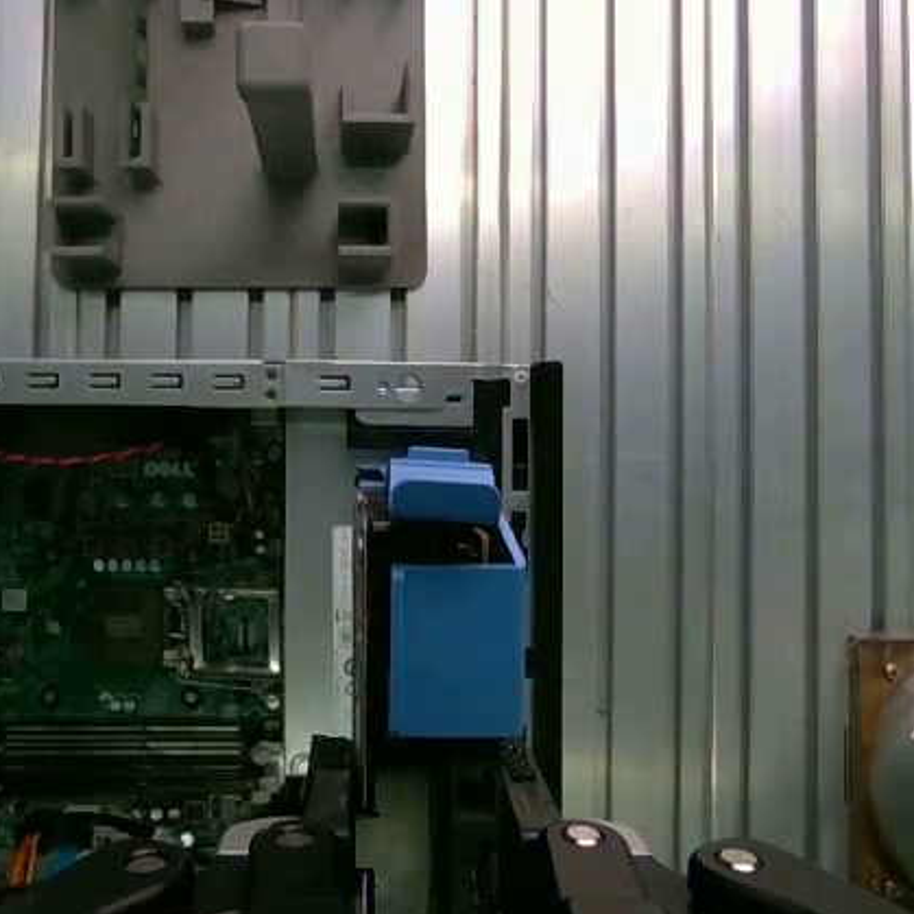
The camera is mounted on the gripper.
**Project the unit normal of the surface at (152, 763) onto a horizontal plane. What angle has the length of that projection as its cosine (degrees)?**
84

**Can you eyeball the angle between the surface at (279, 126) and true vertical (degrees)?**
5

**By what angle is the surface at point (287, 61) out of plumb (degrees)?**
86

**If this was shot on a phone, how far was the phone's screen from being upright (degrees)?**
82

